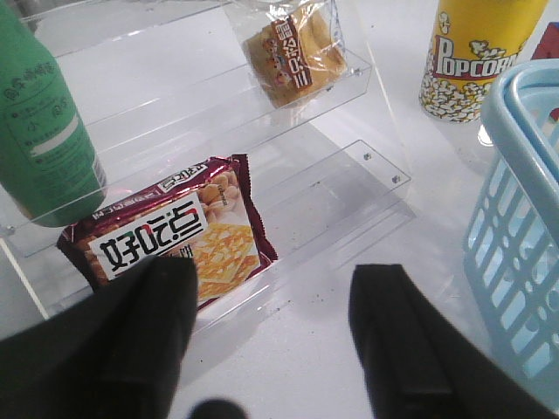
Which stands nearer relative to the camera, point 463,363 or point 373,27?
point 463,363

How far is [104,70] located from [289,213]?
0.381 meters

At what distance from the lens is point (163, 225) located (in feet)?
1.014

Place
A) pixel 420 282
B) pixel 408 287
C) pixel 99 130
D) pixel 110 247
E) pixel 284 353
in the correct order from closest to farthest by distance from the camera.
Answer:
1. pixel 408 287
2. pixel 110 247
3. pixel 284 353
4. pixel 420 282
5. pixel 99 130

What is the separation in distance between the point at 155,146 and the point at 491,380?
502mm

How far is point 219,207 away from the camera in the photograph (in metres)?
0.334

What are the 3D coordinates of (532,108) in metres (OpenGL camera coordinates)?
(0.191, 0.062, -0.327)

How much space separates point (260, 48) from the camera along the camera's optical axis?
0.370 meters

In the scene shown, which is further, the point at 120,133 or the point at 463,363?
the point at 120,133

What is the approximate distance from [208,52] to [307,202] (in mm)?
333

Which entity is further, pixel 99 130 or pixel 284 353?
pixel 99 130

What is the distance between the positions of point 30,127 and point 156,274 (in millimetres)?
201

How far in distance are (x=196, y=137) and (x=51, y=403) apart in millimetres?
492

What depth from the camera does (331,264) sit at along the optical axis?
418 millimetres

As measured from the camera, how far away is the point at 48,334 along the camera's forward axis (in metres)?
0.075

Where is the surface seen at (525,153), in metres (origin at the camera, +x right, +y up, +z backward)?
(0.145, 0.022, -0.255)

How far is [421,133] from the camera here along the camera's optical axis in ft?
1.783

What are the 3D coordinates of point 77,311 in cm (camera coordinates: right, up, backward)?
(-3.9, -2.3, -8.3)

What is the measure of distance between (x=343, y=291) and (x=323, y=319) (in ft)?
0.112

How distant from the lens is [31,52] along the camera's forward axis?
0.247 m

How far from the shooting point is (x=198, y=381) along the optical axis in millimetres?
348

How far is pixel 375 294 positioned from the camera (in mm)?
96

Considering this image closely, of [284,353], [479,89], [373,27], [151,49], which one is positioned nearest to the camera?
[284,353]
